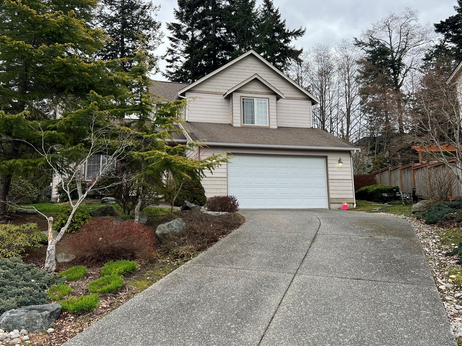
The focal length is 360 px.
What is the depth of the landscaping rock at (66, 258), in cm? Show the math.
Edges: (55, 258), (76, 257)
Physical size ~ 40.1 cm
Apparent size = sqrt((76 - 55)**2 + (258 - 257)**2) = 21 px
Distance = focal length * physical size / apparent size = 360 * 40.1 / 21 = 687.4 cm
